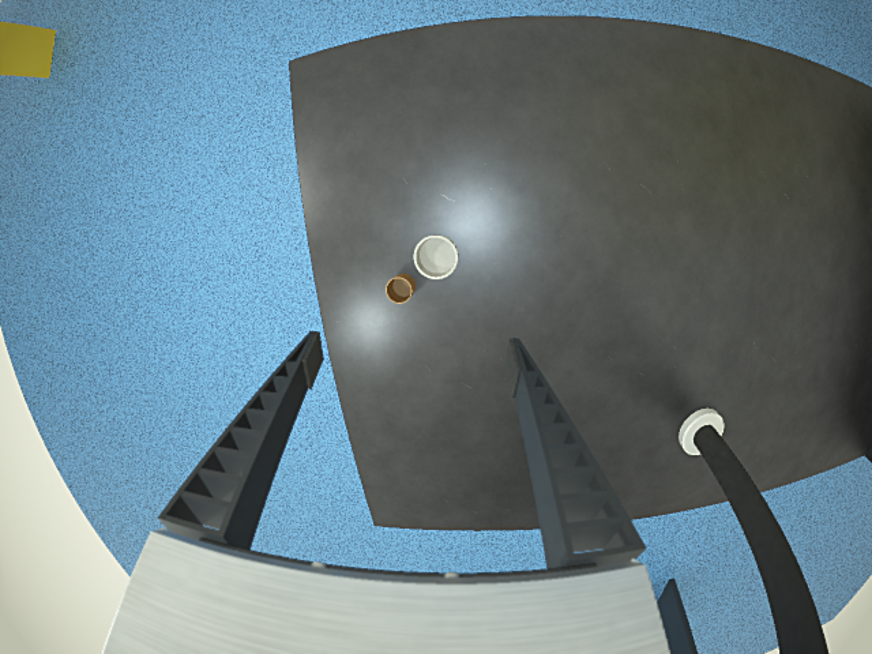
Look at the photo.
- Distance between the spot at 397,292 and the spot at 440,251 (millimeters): 90 millimetres
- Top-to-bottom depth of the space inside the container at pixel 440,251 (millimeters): 20 millimetres
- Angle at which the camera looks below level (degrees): 70°
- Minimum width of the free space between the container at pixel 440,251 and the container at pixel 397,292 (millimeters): 19 millimetres
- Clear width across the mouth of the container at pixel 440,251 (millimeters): 54 millimetres
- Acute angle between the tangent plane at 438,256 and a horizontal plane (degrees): 0°
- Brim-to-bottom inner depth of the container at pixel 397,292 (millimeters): 31 millimetres
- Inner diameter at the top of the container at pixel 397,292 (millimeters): 35 millimetres
